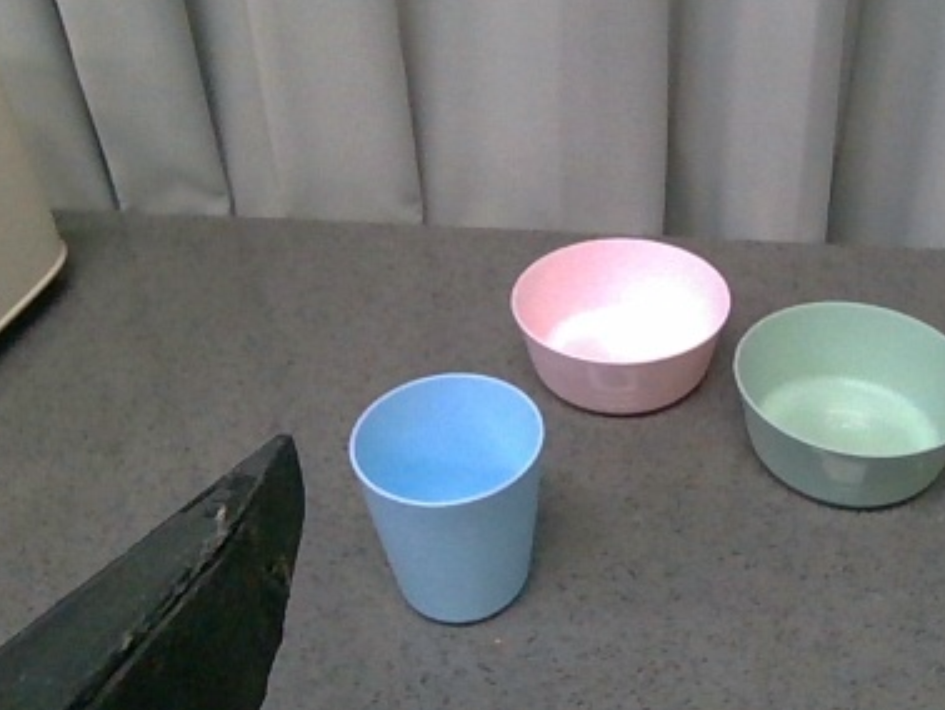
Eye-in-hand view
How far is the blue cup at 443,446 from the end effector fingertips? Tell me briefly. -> The blue cup at 443,446 sits 0.347m from the gripper's fingertips.
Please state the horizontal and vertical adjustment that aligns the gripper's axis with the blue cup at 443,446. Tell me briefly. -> It's 0.080m left and 0.224m down in the gripper's frame.
